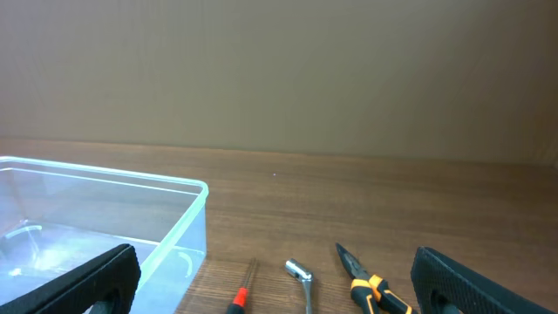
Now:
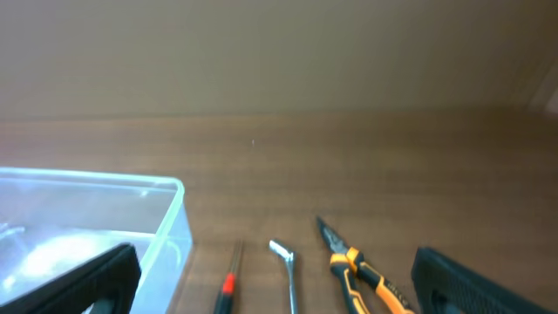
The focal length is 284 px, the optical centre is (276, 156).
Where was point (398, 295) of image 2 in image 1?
out of view
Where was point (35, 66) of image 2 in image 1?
[84, 91]
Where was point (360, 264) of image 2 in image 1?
[384, 292]
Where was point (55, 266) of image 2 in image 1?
[63, 264]
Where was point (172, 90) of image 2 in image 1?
[201, 122]
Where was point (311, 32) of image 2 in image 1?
[336, 78]
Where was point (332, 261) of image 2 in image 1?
[353, 285]
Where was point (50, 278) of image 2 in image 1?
[55, 275]
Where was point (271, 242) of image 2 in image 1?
[288, 262]
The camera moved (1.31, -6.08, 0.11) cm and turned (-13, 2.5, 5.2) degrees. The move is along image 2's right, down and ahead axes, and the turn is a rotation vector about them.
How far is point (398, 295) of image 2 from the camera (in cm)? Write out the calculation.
In image 1: out of view, so can't triangulate
Estimated depth ~ 28.5 cm
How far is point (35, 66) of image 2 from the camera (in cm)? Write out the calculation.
In image 1: (84, 91)
Lens distortion: small
With the camera's turn undone = (84, 91) rotated by (13, -2.5, -5.2) degrees = (41, 36)
Parallax in y = 36 - 66 = -30 px
Pixels from centre = 36 - 156 = -120 px
Depth = (focal length * move down - pixels from centre * move ahead) / parallax = (284 * (-6.08) - (-120) * 0.11) / (-30) = (-1726.72 - (-13.2)) / (-30) = -1713.52 / (-30) = 57.1 cm
